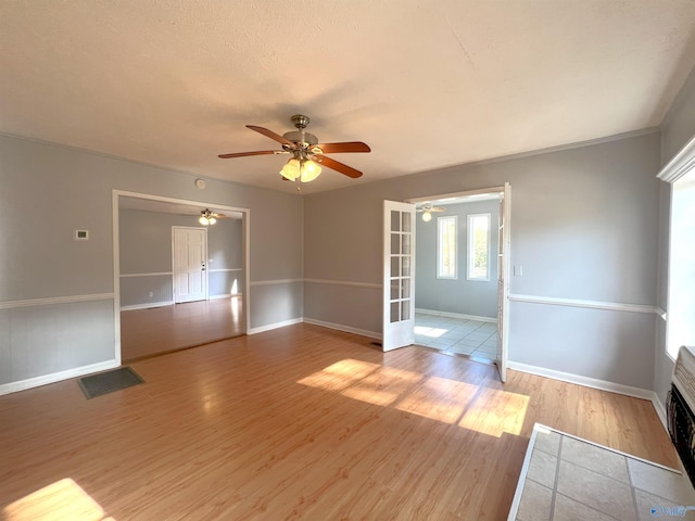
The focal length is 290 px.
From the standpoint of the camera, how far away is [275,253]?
17.9 ft

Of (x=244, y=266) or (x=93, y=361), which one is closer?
(x=93, y=361)

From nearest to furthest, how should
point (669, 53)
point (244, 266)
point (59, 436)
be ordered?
point (669, 53), point (59, 436), point (244, 266)

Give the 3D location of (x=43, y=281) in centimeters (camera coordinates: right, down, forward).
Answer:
(-329, 23, 316)

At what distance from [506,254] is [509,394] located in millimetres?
1466

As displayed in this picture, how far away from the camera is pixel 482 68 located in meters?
1.86

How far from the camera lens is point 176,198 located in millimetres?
4180

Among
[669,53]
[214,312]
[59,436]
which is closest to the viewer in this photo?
[669,53]

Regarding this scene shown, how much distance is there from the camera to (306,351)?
4230 millimetres

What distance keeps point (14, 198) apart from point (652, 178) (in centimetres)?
630

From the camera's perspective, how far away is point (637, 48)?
65.6 inches

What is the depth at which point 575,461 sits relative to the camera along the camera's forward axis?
1.98 meters

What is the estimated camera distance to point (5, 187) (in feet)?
9.65

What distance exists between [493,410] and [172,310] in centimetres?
726

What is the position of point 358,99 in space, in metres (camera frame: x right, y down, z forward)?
(0.09, -1.23, 2.22)

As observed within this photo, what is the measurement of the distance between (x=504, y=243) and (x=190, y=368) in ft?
13.2

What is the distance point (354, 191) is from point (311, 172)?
278 cm

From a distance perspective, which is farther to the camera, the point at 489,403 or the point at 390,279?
the point at 390,279

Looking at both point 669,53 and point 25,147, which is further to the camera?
point 25,147

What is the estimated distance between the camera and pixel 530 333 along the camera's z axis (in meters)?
3.42

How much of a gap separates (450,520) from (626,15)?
2.73 metres

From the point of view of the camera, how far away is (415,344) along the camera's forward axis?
4.59 metres

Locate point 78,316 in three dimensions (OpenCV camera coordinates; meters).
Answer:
(-3.12, 0.65, 3.39)
